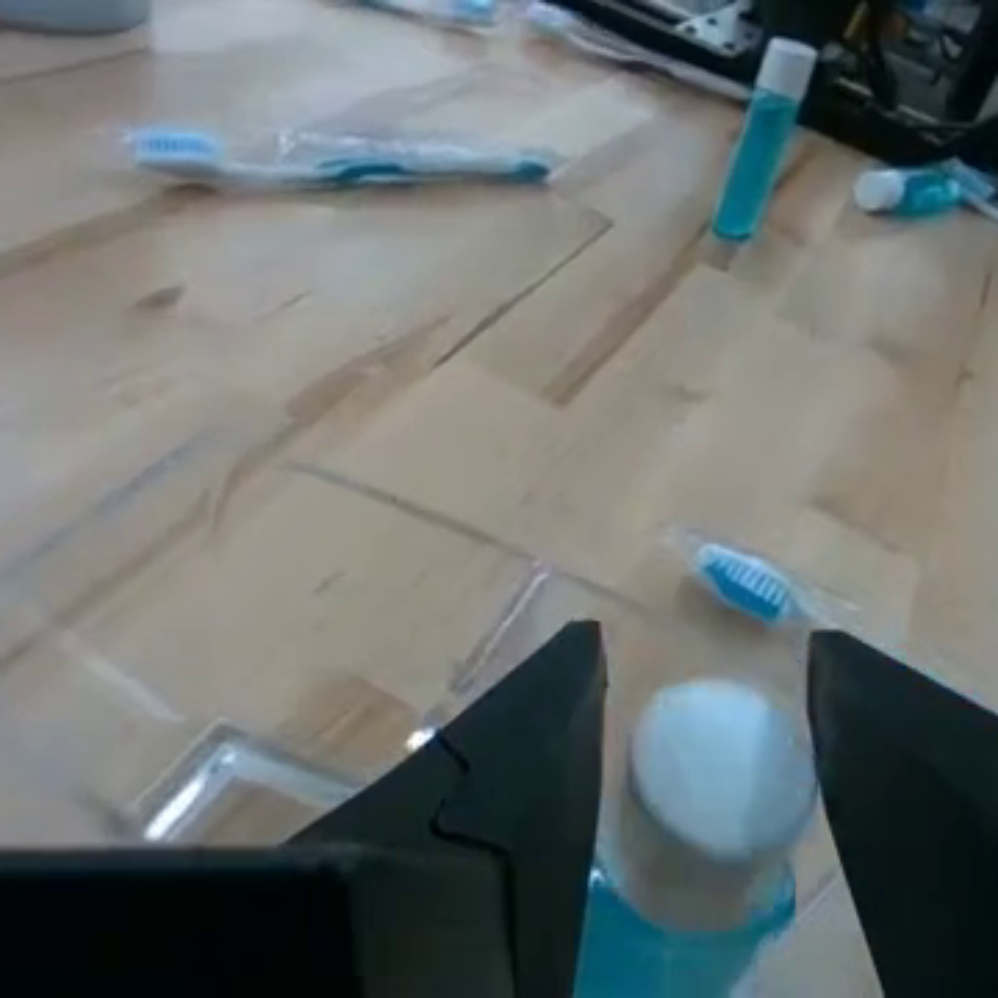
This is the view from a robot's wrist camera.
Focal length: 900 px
Say how far the tool tip is from the teal tube at (697,830). Answer in cm. Leave out the unit.
1.9
